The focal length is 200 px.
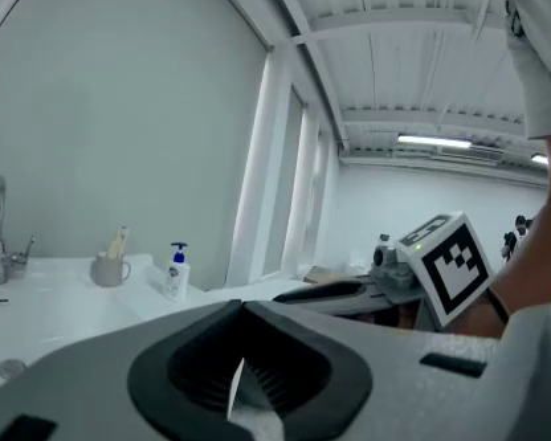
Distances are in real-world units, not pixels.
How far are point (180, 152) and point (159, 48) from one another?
21.30 inches

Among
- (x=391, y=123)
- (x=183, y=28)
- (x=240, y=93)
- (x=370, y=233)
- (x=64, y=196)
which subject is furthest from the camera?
(x=370, y=233)

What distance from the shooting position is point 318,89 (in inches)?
91.62

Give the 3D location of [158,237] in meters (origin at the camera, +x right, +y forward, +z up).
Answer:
(-0.576, 0.880, -0.093)

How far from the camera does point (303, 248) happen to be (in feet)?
10.352

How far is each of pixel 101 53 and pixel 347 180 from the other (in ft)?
14.576

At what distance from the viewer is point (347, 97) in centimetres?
264.0

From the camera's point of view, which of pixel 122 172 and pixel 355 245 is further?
pixel 355 245

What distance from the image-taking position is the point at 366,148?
4.163m

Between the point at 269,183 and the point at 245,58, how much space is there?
99.7 centimetres

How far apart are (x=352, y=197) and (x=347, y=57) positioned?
2.845m

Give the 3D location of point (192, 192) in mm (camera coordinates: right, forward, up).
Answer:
(-462, 1044, 155)

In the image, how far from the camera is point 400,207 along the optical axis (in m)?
3.891

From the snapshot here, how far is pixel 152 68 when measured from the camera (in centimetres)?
64.7

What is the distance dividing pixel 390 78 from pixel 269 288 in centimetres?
279.4

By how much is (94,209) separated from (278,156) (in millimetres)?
1362

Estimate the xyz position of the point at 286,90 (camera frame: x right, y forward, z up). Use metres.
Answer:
(0.131, 1.571, 1.143)

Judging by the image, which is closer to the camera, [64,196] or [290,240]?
[64,196]

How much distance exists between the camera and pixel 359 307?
0.147 meters

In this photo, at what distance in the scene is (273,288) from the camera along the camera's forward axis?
62.23 inches

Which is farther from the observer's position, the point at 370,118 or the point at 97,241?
the point at 370,118

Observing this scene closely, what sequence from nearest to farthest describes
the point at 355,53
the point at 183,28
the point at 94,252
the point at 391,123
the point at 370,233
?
the point at 94,252 → the point at 183,28 → the point at 355,53 → the point at 391,123 → the point at 370,233

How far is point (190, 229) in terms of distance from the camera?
1.076 meters
